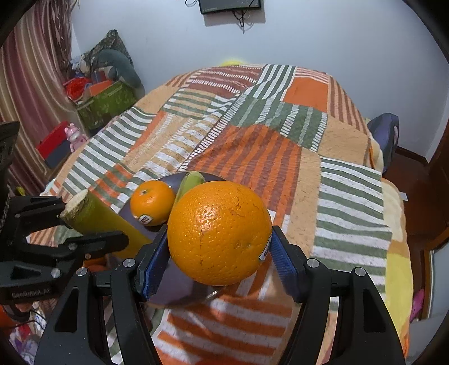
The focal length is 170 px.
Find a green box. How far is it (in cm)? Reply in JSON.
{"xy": [117, 98], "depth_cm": 119.6}
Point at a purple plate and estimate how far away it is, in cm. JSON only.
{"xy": [178, 290], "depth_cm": 15.1}
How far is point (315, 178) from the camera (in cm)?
22.4
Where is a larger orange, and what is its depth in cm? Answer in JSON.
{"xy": [219, 233], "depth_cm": 8.6}
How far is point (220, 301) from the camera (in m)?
0.148
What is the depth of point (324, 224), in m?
0.177
